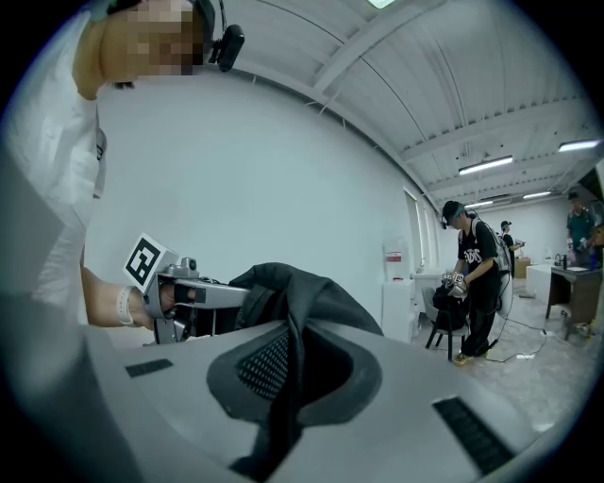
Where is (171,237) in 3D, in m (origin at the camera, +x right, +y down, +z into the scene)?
(-0.631, -0.030, 0.544)

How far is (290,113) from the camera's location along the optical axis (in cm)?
103.4

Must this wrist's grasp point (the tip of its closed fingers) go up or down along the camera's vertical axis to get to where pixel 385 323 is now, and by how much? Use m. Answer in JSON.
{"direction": "down", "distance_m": 0.820}

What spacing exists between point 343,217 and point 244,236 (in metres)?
0.823

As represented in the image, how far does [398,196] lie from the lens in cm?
206.9

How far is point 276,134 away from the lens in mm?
933

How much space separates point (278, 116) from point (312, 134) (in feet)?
1.156

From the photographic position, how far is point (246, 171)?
0.788 metres

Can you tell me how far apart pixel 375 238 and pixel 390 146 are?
5.033 feet

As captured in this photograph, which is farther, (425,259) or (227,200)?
(425,259)

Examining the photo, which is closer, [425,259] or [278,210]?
[278,210]

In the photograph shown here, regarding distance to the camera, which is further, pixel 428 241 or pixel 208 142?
pixel 428 241

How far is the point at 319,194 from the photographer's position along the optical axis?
1.079 m

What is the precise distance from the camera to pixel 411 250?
215.6 cm

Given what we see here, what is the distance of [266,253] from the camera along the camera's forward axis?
80.4 centimetres

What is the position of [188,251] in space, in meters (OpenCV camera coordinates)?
(-0.553, 0.039, 0.584)

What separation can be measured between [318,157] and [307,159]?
0.152 meters

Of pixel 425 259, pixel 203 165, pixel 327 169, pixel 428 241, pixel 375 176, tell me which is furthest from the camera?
pixel 428 241

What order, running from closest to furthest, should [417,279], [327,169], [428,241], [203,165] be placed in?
[203,165]
[327,169]
[417,279]
[428,241]

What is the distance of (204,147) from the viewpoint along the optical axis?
653 millimetres

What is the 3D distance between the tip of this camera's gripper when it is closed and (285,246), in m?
0.774

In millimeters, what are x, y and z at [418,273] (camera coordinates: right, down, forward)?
(2027, 517, 2056)

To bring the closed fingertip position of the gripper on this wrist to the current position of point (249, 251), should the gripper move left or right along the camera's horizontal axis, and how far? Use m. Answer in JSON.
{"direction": "left", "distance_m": 0.281}

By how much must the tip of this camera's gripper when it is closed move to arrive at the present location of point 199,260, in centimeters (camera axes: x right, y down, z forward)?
(-49.7, 3.2, 50.3)

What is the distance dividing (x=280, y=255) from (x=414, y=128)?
2.604m

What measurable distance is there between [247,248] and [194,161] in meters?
0.588

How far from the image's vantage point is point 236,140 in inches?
30.05
